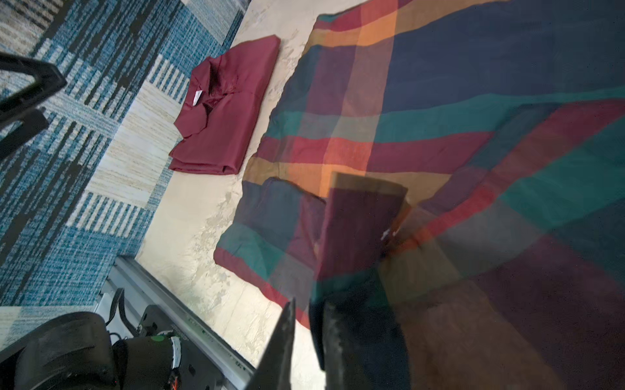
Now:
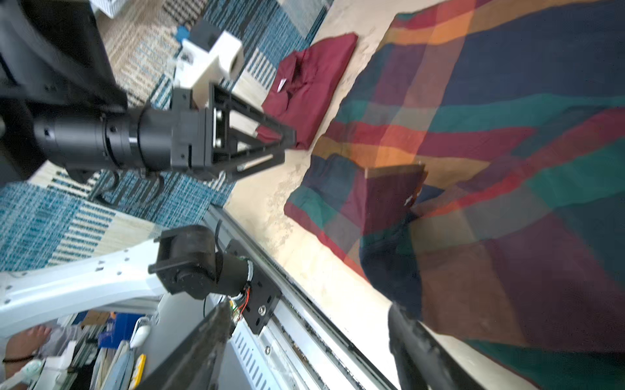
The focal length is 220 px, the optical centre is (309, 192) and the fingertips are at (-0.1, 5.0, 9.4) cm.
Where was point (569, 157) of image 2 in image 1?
[541, 163]
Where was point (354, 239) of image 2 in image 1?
[310, 287]
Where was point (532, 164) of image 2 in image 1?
[501, 175]
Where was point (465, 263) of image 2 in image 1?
[456, 309]
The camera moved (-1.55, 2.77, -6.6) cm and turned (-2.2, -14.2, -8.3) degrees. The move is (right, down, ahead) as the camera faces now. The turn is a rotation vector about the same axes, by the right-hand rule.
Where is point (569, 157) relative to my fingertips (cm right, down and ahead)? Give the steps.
In image 1: (541, 163)
Lens distortion: small
Without the rotation = (541, 163) rotated by (2.2, 14.2, 8.3) degrees = (707, 194)
Parallax in x = 707 - 569 = 138 px
Pixels from centre = 707 - 309 = 398 px
Depth = (focal length * move right - pixels from centre * move ahead) / parallax = (220 * (-1.55) - 398 * (-6.6)) / 138 = (-341 - (-2626.8)) / 138 = 2285.8 / 138 = 16.6 cm
Right of the camera: about 19.7 cm
Down from the camera: about -2.5 cm
From the fingertips = (right, down, depth) - fingertips = (19.7, -2.5, 16.6) - (-0.1, 5.0, 9.4) = (19.8, -7.5, 7.2) cm
Between the fingers? no
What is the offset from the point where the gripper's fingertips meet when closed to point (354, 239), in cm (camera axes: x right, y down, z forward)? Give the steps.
In image 1: (310, 287)
Lens distortion: small
Without the rotation = (310, 287) rotated by (2.2, 14.2, 8.3) degrees = (352, 282)
Parallax in y = 282 - 239 = 43 px
Pixels from centre = 282 - 192 = 90 px
Depth = (focal length * move down - pixels from centre * move ahead) / parallax = (220 * 2.77 - 90 * (-6.6)) / 43 = (609.4 - (-594)) / 43 = 1203.4 / 43 = 28.0 cm
Right of the camera: about 5.8 cm
Down from the camera: about 5.5 cm
From the fingertips = (right, down, depth) - fingertips = (5.8, 5.5, 28.0) - (-0.1, 5.0, 9.4) = (5.9, 0.5, 18.6) cm
Between the fingers? no
